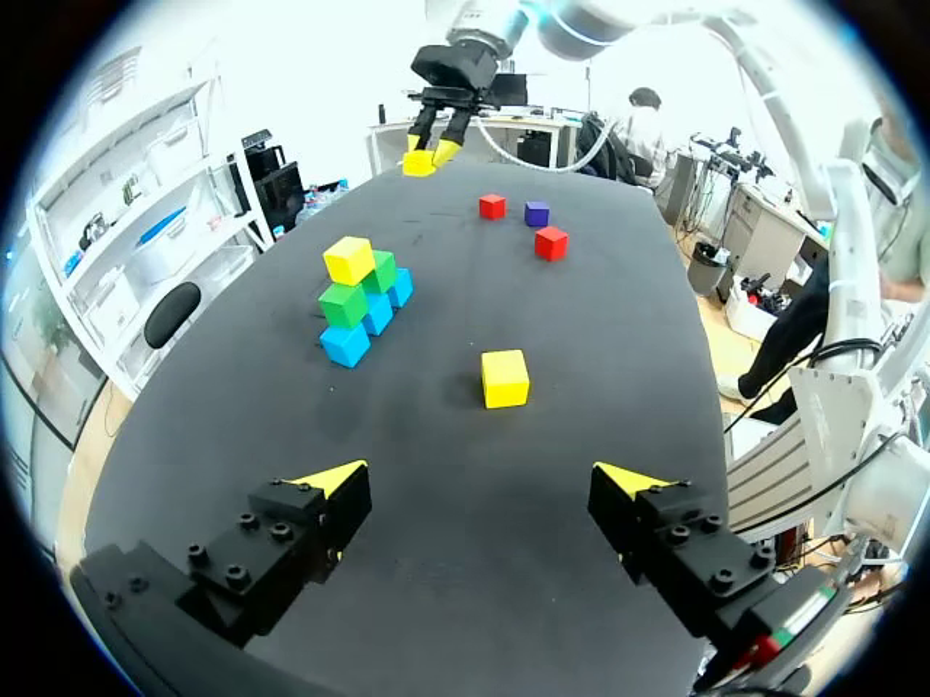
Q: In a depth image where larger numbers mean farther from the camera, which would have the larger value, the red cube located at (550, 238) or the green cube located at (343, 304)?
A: the red cube
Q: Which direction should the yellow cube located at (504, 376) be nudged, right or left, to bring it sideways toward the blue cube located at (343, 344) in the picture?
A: left
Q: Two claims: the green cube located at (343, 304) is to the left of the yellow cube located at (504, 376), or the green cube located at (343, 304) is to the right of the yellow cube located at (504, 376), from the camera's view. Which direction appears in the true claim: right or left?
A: left
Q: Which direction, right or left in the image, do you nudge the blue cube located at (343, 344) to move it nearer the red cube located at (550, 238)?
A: right
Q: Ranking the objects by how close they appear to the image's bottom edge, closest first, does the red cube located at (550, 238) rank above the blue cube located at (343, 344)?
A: no
